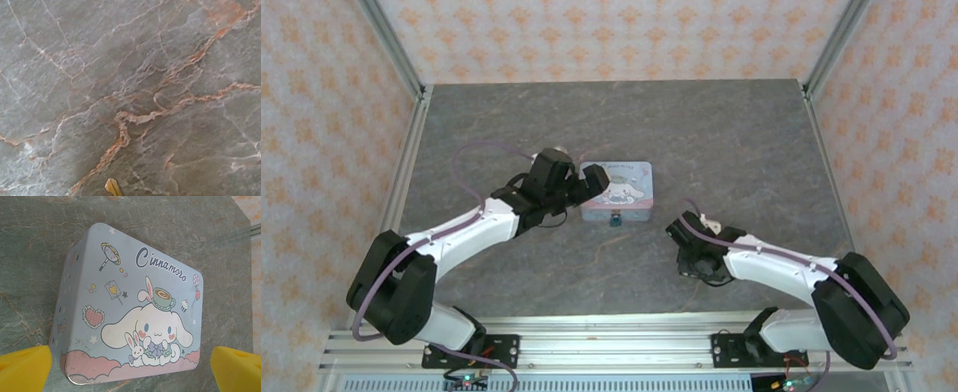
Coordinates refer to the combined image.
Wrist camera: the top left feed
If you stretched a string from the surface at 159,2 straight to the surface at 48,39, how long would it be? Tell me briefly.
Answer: I get 0.037 metres.
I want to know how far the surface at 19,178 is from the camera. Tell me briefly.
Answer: The depth is 0.094 metres.
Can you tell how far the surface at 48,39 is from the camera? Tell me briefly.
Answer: Maybe 0.088 metres.
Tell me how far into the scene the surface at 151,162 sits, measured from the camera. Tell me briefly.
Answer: Its depth is about 0.089 metres.
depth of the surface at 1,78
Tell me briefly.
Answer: It's 0.091 metres away.
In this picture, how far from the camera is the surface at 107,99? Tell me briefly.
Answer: About 0.088 metres from the camera.
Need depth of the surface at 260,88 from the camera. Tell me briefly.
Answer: Its depth is about 0.083 metres.
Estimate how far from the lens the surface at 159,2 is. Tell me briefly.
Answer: I'd say 0.083 metres.
